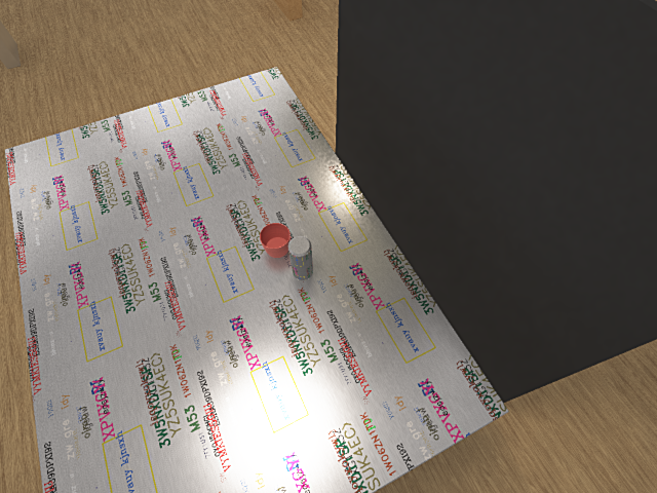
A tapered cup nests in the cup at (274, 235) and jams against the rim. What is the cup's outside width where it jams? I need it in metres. around 0.075 m
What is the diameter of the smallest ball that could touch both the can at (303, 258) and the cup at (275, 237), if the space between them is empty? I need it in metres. around 0.034 m
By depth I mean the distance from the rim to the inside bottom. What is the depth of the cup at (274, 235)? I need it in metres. around 0.058 m
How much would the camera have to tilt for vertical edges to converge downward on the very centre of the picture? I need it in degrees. around 30 deg
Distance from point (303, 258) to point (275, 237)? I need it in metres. around 0.189 m
